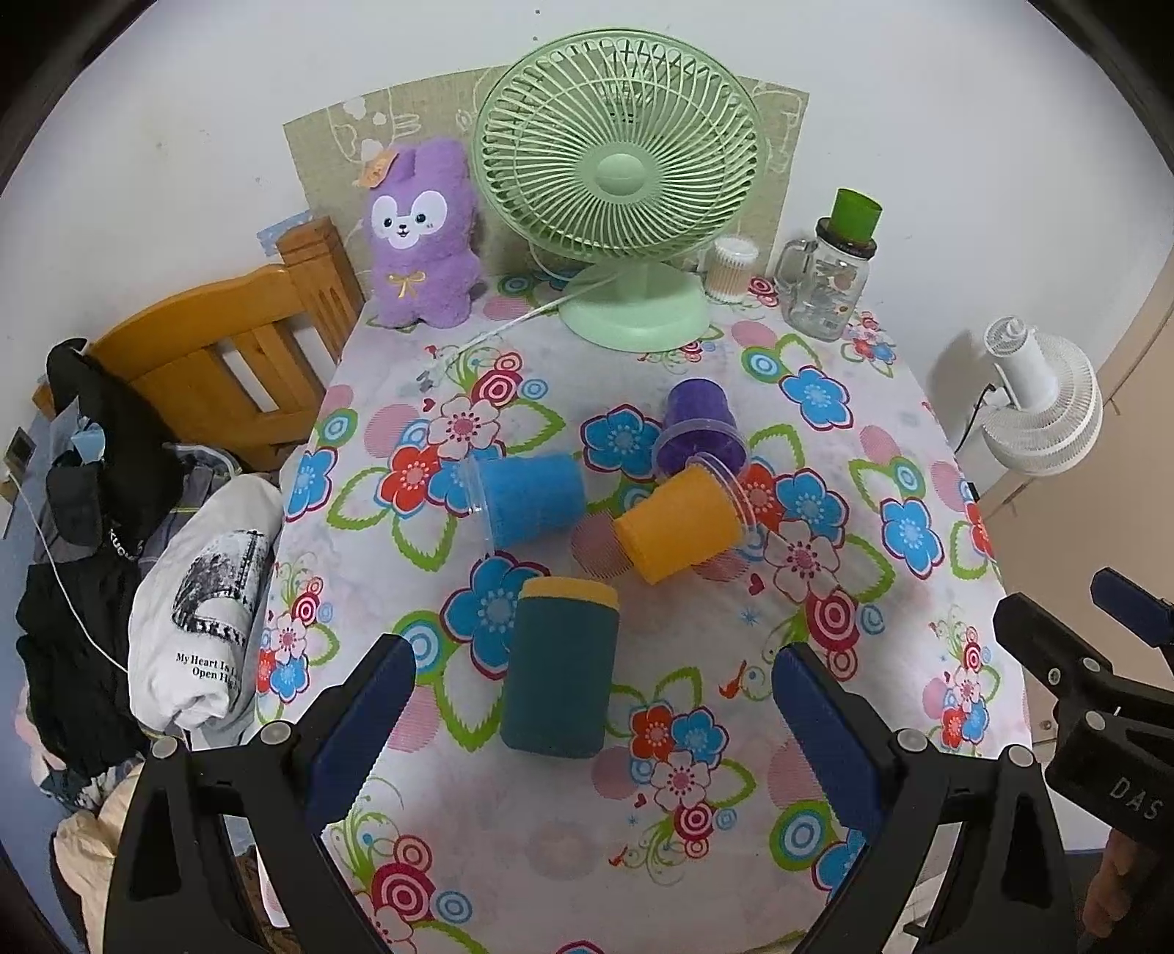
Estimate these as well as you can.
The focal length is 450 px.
With scissors working down from the picture's top, which of the blue cup near (531,497) or the green fan near (616,184) do they reach first? The green fan
If the green fan near (616,184) were moved to exactly where the purple plush toy near (421,235) is, would it look bigger in the photo? No
